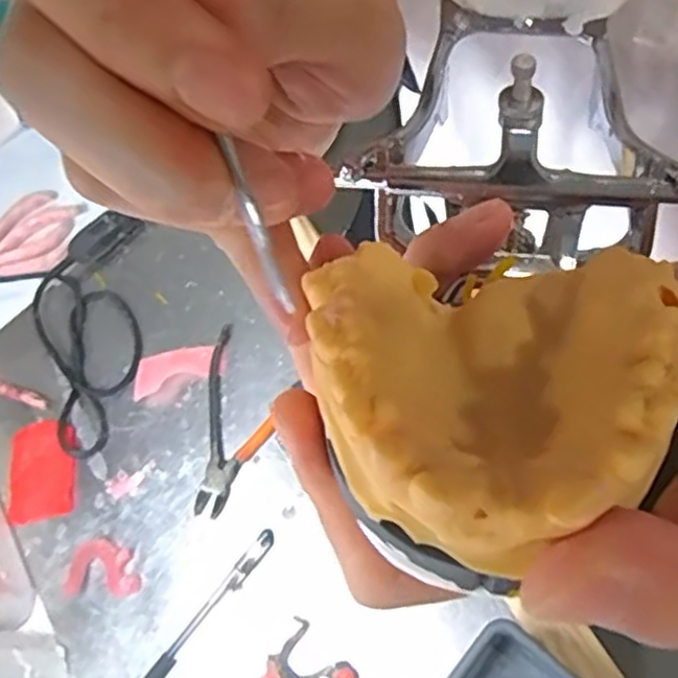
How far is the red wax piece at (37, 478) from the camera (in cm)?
61.1
